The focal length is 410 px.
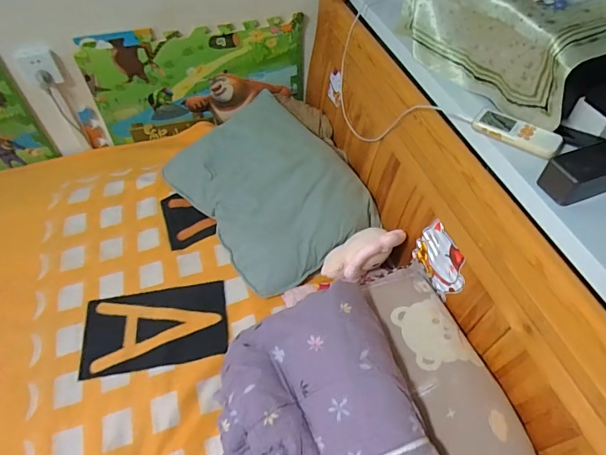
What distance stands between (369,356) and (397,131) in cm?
46.5

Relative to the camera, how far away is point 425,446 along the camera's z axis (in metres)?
0.592

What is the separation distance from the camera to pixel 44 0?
1077mm

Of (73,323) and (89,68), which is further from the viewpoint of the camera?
(89,68)

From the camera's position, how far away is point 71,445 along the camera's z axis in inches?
30.01

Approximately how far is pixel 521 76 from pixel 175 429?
857 millimetres

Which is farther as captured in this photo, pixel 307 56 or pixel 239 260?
pixel 307 56

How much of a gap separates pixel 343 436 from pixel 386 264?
17.39 inches

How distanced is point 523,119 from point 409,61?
0.883ft

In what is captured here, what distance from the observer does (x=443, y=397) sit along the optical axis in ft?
2.188

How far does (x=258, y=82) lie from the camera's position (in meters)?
1.295

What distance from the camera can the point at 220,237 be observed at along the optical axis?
39.47 inches

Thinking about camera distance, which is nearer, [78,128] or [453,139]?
[453,139]

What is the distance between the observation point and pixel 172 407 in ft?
2.602

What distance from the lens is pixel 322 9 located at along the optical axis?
1.116 metres

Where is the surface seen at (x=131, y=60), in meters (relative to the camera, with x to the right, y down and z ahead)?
(-0.472, -0.460, 1.115)

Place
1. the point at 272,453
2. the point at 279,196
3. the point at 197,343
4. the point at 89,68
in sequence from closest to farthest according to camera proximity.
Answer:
the point at 272,453 < the point at 197,343 < the point at 279,196 < the point at 89,68

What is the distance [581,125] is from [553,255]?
0.830 feet

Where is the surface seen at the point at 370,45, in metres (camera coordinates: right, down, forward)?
(0.152, -0.412, 0.921)

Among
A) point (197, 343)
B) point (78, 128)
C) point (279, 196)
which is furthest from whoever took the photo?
point (78, 128)

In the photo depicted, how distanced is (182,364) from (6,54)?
940mm

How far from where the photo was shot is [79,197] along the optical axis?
1.120 meters

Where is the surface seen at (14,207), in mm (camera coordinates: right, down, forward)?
(-779, -53, 1097)
